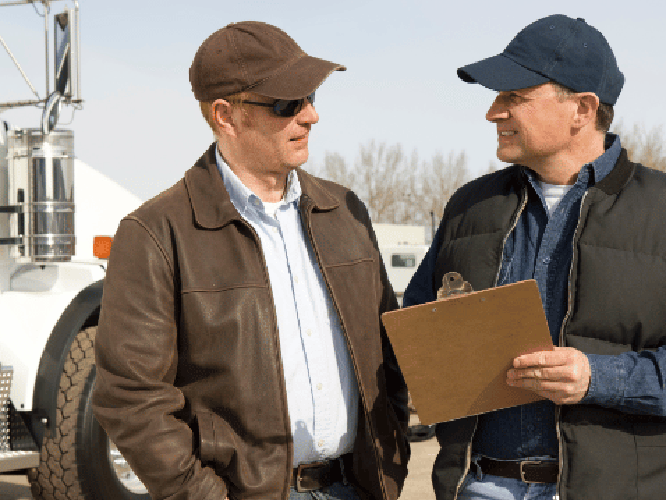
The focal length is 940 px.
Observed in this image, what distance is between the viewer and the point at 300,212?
2.52m

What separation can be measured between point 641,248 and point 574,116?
0.38m

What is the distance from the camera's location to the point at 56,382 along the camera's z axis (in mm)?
5047

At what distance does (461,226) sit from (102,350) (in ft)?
3.09

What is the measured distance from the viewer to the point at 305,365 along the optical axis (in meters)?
2.35

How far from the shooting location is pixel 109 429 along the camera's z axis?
7.43 ft

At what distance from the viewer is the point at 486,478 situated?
88.0 inches

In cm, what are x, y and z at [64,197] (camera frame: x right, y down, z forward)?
(-145, -29, 512)

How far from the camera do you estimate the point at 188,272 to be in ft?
7.37

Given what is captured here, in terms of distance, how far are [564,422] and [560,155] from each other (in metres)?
0.65

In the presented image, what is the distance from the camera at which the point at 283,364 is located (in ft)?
7.60

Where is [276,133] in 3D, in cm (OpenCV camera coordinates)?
(-15, -30, 242)

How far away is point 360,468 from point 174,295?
0.63 metres

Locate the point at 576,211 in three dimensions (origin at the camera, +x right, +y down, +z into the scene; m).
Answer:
(0.58, -0.09, 2.24)

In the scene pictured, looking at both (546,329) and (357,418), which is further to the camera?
(357,418)

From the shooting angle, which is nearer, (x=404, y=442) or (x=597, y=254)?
(x=597, y=254)

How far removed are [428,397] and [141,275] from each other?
0.73 metres

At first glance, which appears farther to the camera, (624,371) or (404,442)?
(404,442)

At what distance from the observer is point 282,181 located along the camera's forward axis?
2.51m

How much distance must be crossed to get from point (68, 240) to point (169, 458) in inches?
128

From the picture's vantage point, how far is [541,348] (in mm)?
2062
